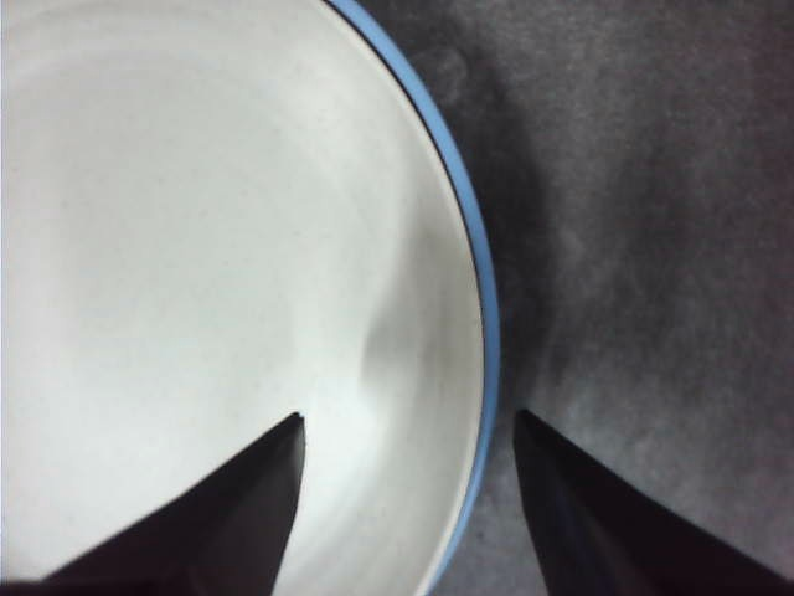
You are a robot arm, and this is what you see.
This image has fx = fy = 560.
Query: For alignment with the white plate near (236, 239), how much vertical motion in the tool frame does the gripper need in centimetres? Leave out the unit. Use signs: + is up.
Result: +3.0
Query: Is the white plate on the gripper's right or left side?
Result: left
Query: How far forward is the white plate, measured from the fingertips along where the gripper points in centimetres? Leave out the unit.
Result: 5.0
